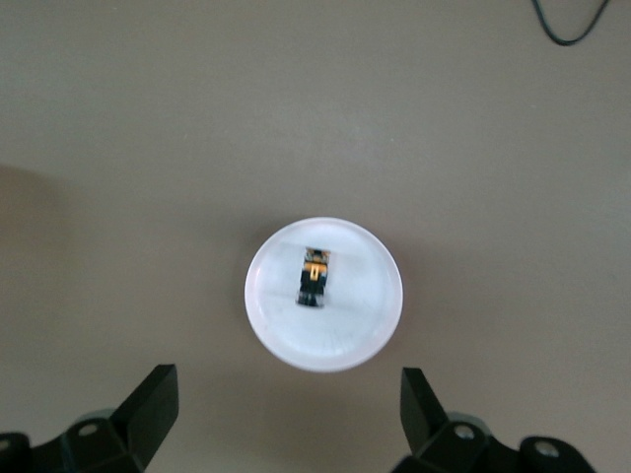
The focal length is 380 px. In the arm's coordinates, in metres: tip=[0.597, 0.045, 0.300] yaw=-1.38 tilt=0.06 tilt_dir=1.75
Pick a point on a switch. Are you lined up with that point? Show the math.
Switch: pixel (315, 277)
Where the gripper would land: (320, 260)
Gap right in the image ~ -0.006 m
Gap up in the image ~ -0.019 m
Image right, in the arm's axes = (cos(yaw), sin(yaw)) = (cos(-1.38), sin(-1.38)) = (0.190, -0.982)
Image up, in the arm's axes = (-sin(yaw), cos(yaw)) = (0.982, 0.190)
Move = gap right * image right + gap up * image up = -0.006 * (0.190, -0.982) + (-0.019) * (0.982, 0.190) = (-0.020, 0.002) m
Target = tip + move = (0.597, 0.045) + (-0.020, 0.002) = (0.577, 0.047) m
Length of the move = sqrt((-0.020)**2 + 0.002**2) = 0.02010 m
Lined up (within 0.02 m)? 0.02010 >= 0.02, so no
